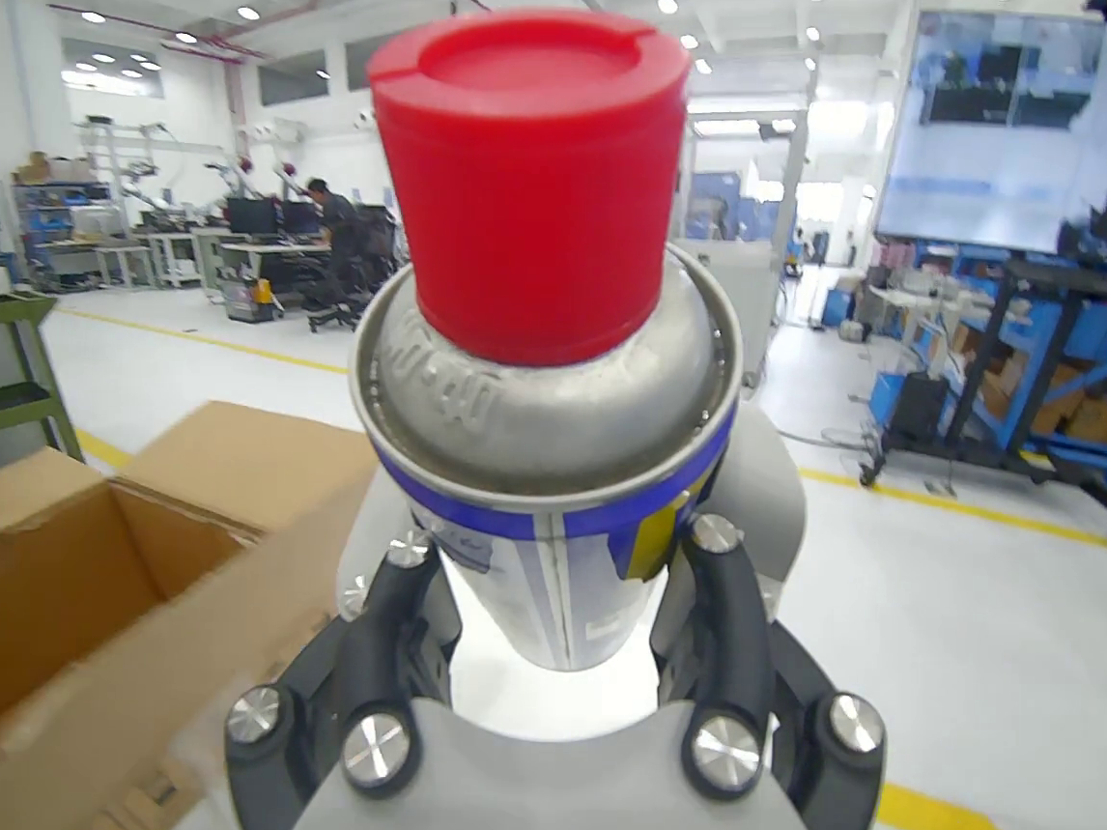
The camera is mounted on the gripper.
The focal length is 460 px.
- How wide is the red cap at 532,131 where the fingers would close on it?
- Roughly 30 millimetres.
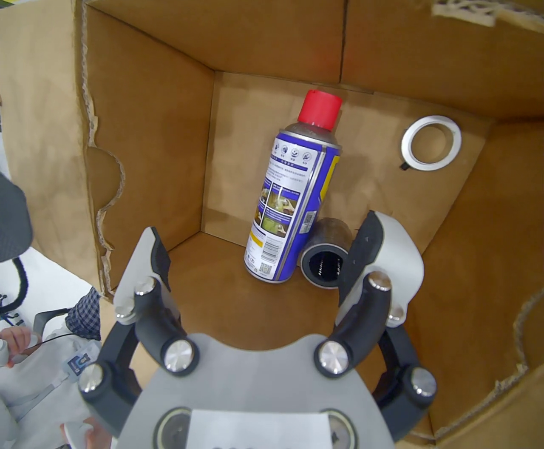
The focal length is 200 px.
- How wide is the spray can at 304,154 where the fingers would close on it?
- Roughly 59 millimetres.
